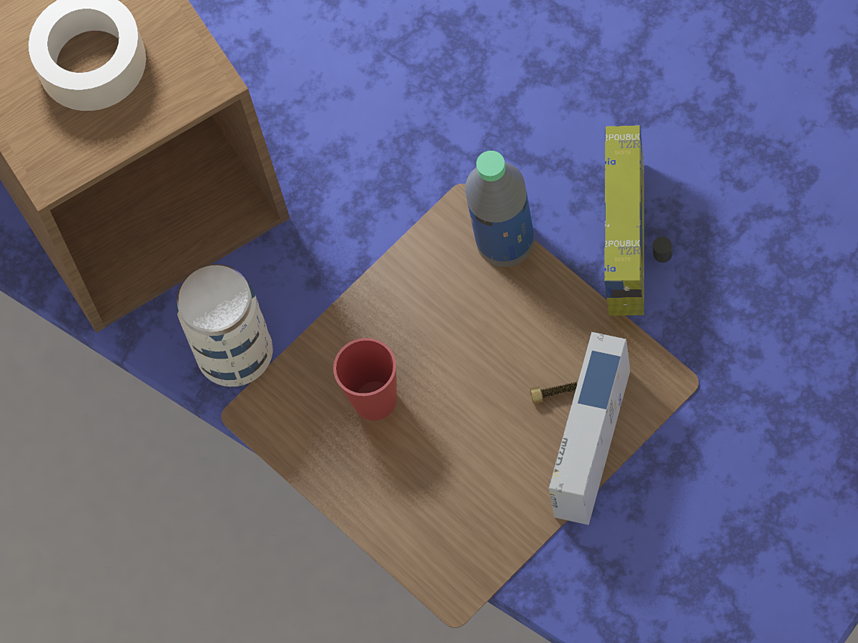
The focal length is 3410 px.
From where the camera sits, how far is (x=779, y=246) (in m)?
3.763

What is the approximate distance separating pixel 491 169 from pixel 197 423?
4.081 feet

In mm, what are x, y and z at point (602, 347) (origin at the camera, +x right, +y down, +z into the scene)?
(185, 28, 3636)

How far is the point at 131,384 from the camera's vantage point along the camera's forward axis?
4794 mm

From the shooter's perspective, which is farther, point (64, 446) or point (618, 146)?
point (64, 446)

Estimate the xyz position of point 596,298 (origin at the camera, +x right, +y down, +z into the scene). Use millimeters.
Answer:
(185, -26, 3757)

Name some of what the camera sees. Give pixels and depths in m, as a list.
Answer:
- box [590,429]: 3.600 m

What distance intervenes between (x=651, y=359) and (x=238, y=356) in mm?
449

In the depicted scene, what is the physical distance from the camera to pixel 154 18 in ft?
11.805

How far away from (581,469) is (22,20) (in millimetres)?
759

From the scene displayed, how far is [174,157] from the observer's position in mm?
3872

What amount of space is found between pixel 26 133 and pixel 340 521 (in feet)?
1.769

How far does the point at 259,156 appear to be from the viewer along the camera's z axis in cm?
368.7

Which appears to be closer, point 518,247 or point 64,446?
point 518,247

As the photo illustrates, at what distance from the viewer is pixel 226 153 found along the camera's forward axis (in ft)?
12.686

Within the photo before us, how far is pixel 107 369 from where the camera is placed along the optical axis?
189.27 inches

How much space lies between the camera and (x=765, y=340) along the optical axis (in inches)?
146.42

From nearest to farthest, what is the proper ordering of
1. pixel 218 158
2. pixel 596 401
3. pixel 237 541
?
pixel 596 401 < pixel 218 158 < pixel 237 541
